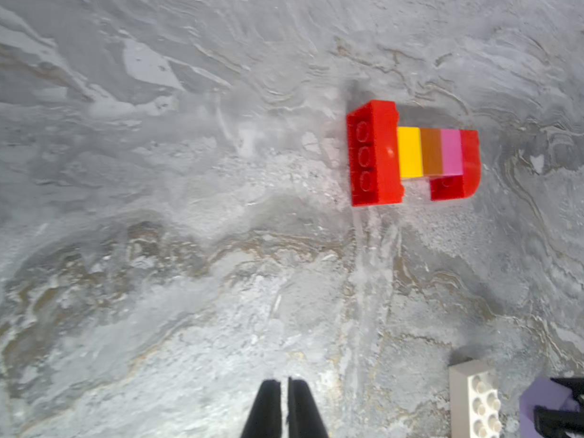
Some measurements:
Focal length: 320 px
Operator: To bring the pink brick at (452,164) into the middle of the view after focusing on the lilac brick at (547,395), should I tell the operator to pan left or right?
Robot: left
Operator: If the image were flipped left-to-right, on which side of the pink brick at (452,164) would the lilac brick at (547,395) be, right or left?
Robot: left
